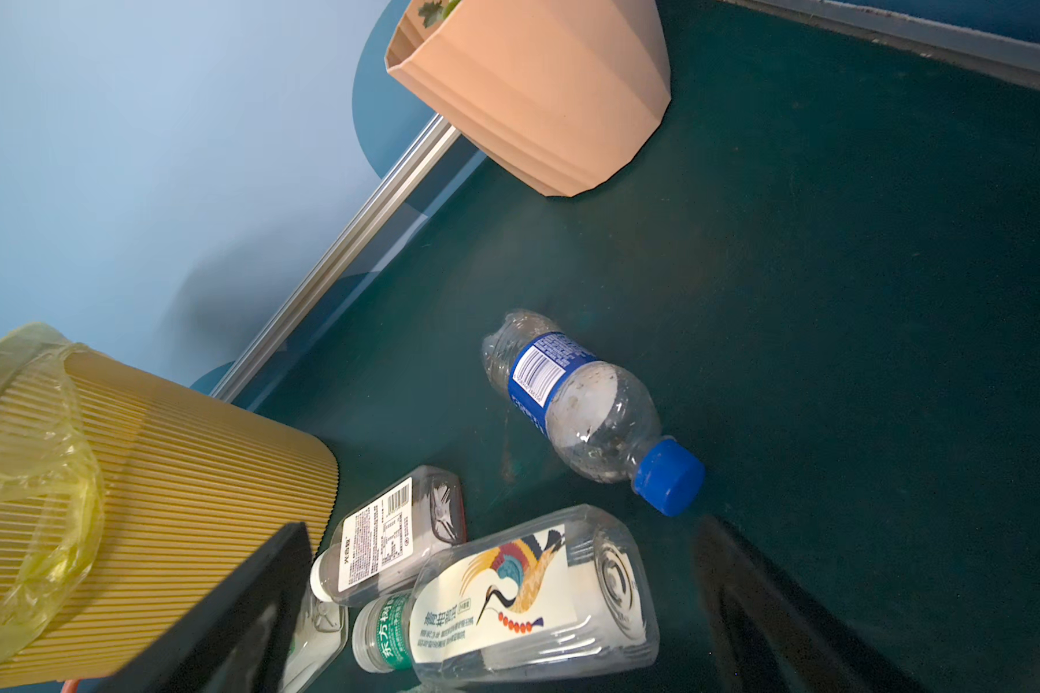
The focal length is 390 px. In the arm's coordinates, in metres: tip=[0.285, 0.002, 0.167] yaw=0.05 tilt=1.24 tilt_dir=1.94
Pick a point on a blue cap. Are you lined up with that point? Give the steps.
Blue cap: pixel (672, 472)
Where the gripper would land if it went straight down: (702, 583)
Error right in the picture ≈ 0.013 m (measured in the arm's xy plane; from this camera angle, the point appears left of the landing spot)
Error up in the picture ≈ 0.038 m
Picture right, in the arm's axes = (cos(yaw), sin(yaw)) = (cos(0.05), sin(0.05)) = (0.999, 0.050)
Picture up, in the arm's axes = (-sin(yaw), cos(yaw)) = (-0.050, 0.999)
Move = error right × picture right + error up × picture up = 0.013 × (0.999, 0.050) + 0.038 × (-0.050, 0.999) = (0.011, 0.039) m
Target = tip + move = (0.285, 0.002) + (0.011, 0.039) = (0.296, 0.041) m
Distance to move = √(0.011² + 0.039²) = 0.041 m
Lined up (within 0.02 m)? 0.041 ≥ 0.02, so no
